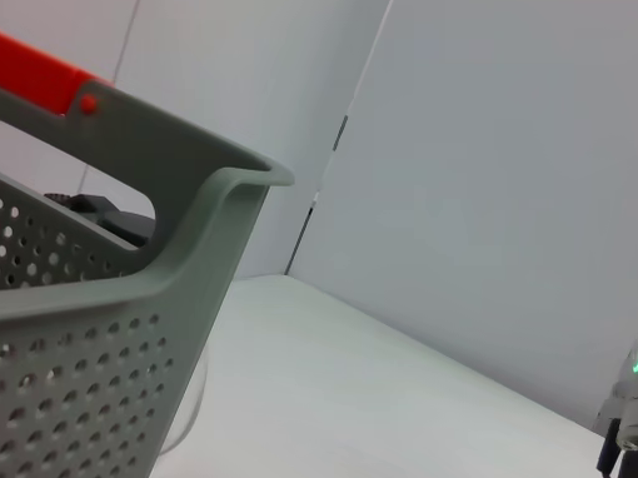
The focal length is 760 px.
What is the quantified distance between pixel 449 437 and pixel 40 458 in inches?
17.69

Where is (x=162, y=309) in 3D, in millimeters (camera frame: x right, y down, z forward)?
(-50, 23, 245)

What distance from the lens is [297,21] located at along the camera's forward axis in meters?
0.757

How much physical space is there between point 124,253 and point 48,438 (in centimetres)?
13.2

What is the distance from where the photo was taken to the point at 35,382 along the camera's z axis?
0.667 feet

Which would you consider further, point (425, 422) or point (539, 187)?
point (539, 187)

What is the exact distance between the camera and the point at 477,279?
0.856 metres

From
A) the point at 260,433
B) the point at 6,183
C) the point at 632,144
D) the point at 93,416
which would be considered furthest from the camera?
the point at 632,144

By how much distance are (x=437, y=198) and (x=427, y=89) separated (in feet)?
0.407

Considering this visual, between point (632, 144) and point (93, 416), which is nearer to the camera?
point (93, 416)

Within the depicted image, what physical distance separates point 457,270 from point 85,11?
0.501m

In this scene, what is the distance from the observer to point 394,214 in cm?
89.0

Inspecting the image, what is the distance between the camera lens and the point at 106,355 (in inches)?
9.01

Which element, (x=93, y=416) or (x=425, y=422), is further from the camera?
(x=425, y=422)

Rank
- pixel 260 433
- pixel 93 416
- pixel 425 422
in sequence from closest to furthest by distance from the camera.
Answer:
1. pixel 93 416
2. pixel 260 433
3. pixel 425 422

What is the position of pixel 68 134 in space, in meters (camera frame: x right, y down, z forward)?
(-0.114, -0.048, 0.352)

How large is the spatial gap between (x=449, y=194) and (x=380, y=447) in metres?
0.390

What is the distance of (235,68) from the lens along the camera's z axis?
2.267ft

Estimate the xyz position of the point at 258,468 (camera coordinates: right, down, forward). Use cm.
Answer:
(-3.6, 13.8, 45.4)

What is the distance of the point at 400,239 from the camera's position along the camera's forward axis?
0.887 m

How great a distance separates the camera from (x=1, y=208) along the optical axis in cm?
36.6

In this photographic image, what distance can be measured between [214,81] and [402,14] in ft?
0.994

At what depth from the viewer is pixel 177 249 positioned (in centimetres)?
23.3
